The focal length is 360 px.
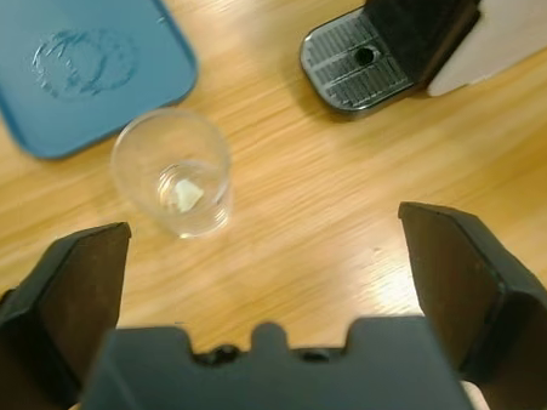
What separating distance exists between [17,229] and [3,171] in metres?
0.05

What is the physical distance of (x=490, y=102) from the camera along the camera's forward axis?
35.2cm

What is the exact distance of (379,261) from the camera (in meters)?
0.30

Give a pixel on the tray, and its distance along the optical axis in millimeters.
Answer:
(64, 39), 335 millimeters

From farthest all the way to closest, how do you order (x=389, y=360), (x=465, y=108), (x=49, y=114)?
(x=465, y=108)
(x=49, y=114)
(x=389, y=360)

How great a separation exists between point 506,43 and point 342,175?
0.16m

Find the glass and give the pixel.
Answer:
(171, 171)

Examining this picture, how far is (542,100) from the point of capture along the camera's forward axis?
0.36 meters

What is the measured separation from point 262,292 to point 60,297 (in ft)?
0.72

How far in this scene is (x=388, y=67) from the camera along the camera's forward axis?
32.4 cm

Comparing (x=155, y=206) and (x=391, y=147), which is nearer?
(x=155, y=206)

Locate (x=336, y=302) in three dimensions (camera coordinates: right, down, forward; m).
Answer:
(0.052, 0.080, 0.290)

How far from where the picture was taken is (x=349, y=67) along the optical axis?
322 mm

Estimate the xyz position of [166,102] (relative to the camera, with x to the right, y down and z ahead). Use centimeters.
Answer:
(-9.2, -8.7, 32.0)

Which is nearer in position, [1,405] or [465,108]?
[1,405]

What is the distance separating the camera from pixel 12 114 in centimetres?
31.2

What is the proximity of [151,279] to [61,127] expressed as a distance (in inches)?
6.03

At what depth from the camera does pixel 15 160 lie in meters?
0.30

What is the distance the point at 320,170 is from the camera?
0.32m
